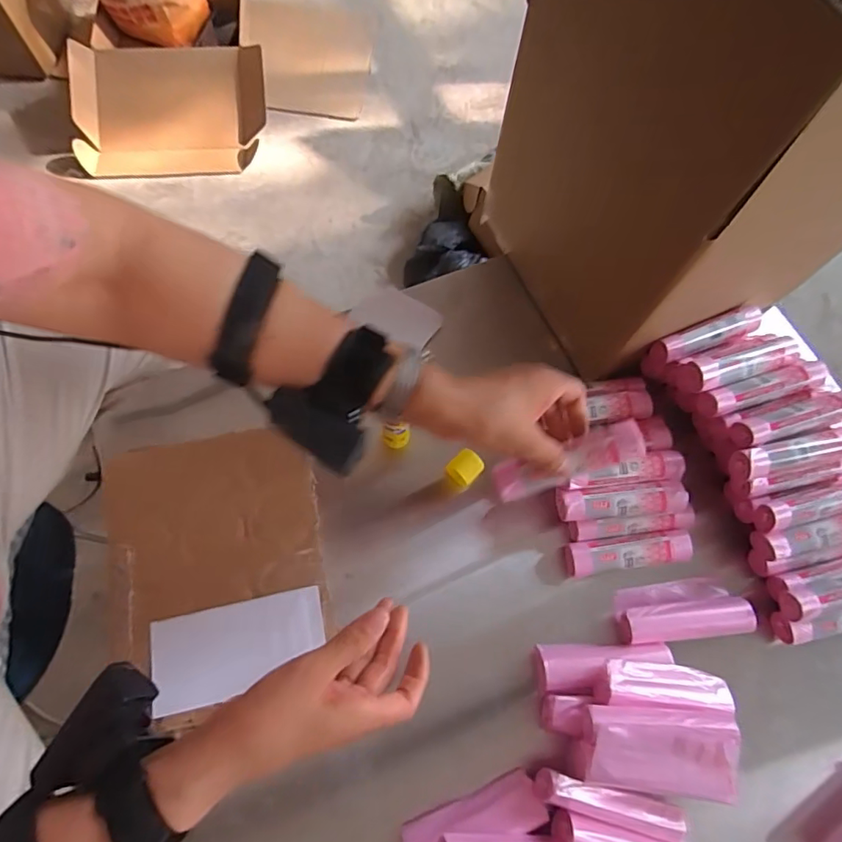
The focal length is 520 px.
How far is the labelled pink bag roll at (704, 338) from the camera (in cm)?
55.8
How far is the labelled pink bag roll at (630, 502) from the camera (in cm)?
52.2
